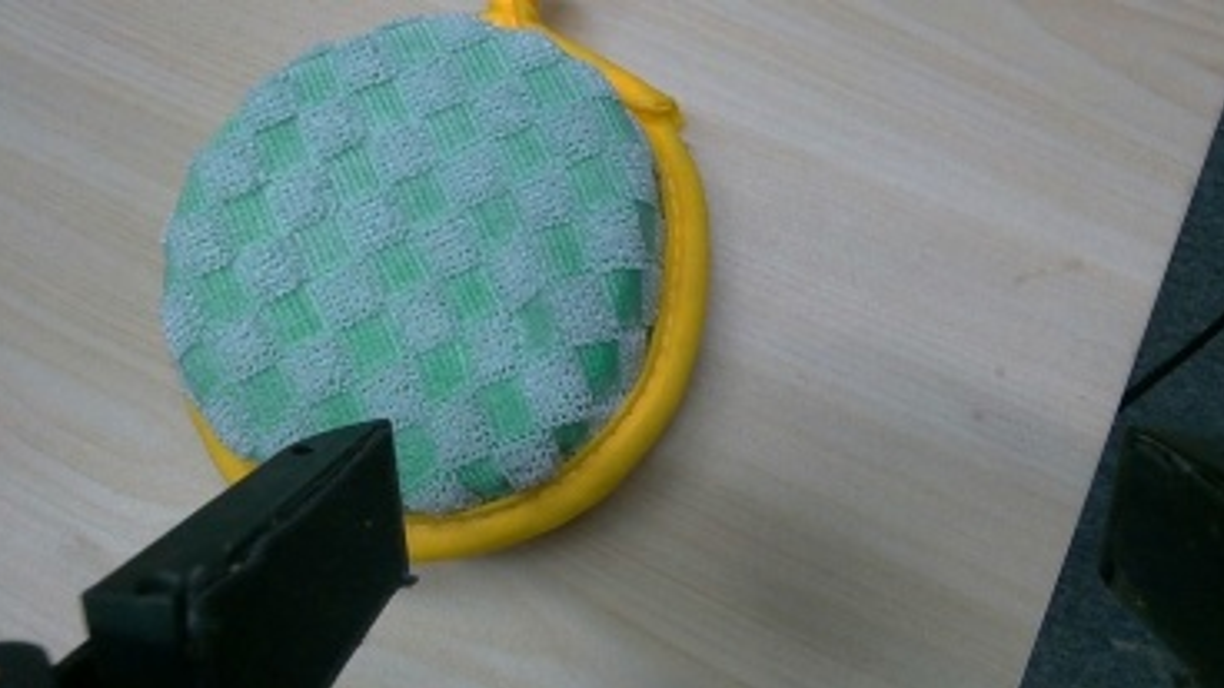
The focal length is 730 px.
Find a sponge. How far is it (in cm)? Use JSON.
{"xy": [420, 267], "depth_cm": 13.9}
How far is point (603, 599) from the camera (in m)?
0.155
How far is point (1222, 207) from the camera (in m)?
0.878
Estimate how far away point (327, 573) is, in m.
0.073
